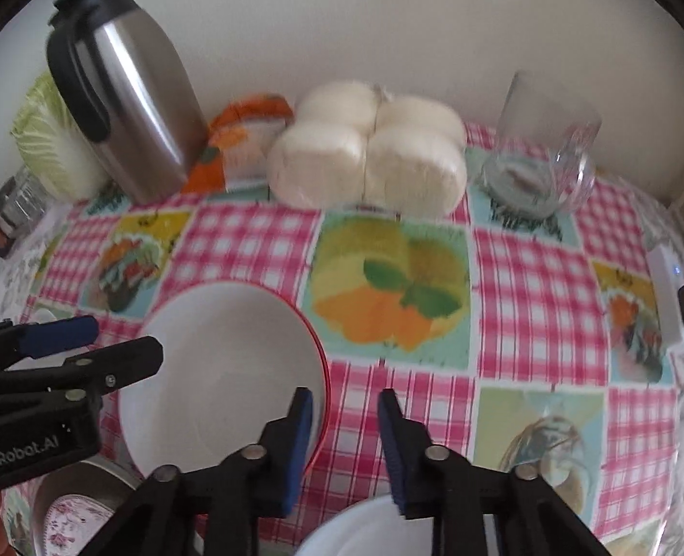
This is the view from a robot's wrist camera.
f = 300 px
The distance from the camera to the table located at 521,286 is 7.6in.
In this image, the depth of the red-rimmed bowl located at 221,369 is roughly 7.1in.
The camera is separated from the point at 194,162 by 10.9in.
